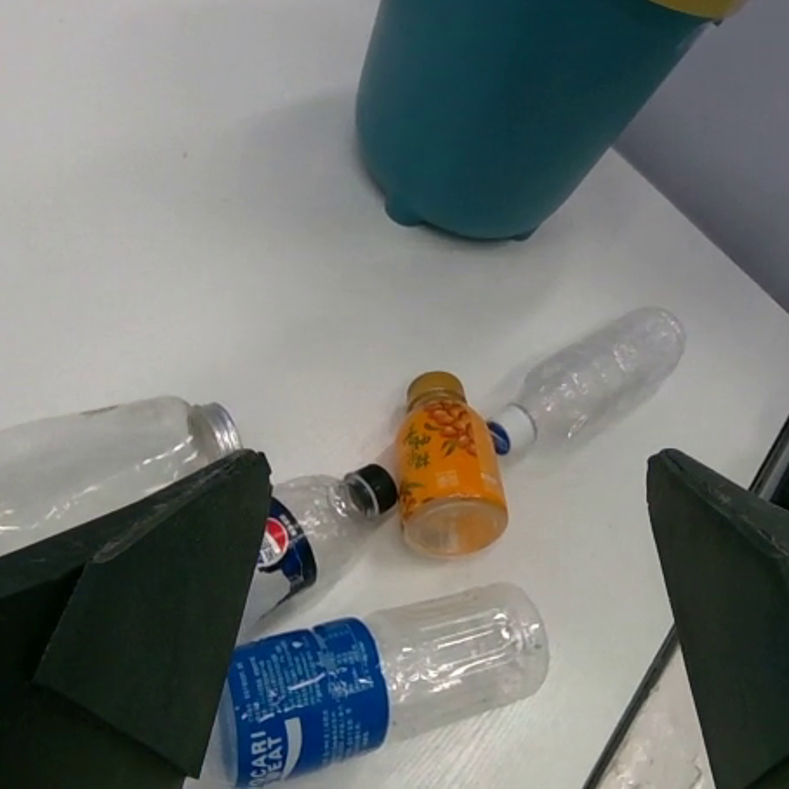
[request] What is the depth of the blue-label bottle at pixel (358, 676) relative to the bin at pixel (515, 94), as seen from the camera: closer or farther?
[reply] closer
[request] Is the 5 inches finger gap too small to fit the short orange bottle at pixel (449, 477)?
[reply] no
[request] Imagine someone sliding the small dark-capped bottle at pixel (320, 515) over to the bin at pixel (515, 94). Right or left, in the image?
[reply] right
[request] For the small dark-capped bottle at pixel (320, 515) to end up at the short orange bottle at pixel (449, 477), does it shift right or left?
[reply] right
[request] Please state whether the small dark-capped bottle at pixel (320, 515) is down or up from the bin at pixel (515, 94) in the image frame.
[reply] down
